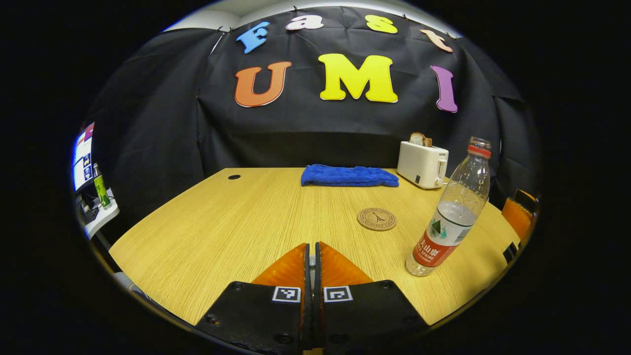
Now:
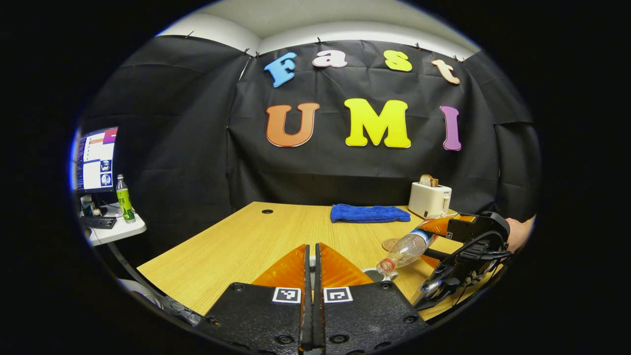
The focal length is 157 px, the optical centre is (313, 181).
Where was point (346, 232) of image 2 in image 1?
[317, 197]
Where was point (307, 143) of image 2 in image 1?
[277, 100]
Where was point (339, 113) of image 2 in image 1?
[313, 69]
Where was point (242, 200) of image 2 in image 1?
[215, 167]
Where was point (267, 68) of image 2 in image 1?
[239, 38]
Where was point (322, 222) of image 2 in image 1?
[290, 186]
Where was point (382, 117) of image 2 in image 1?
[363, 71]
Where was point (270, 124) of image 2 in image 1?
[239, 87]
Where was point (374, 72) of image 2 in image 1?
[354, 32]
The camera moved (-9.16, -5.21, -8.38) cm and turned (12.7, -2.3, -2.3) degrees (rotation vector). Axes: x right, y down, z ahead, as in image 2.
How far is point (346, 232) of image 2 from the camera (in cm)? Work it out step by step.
In image 1: (317, 197)
Lens distortion: too large to triangulate
Depth ≈ 48.6 cm
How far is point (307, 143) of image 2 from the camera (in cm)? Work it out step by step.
In image 1: (277, 100)
Lens distortion: too large to triangulate
Depth ≈ 78.9 cm
